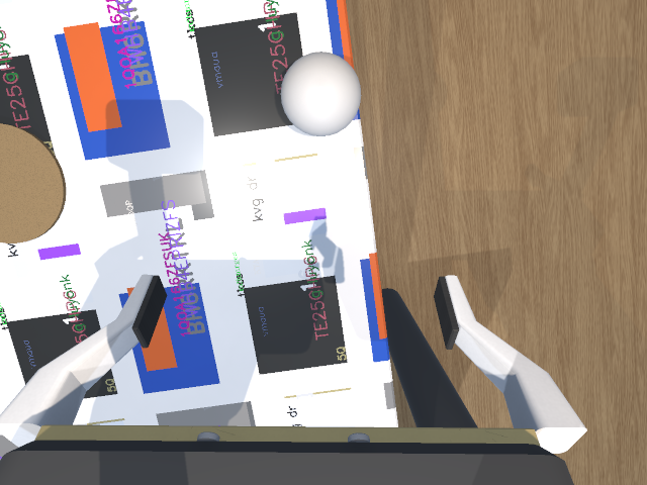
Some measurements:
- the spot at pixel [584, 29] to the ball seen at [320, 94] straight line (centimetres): 122.4
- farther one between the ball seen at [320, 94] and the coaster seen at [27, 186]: coaster
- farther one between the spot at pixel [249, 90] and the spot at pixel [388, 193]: spot at pixel [388, 193]
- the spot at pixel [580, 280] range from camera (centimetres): 128.2
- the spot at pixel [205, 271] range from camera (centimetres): 36.5
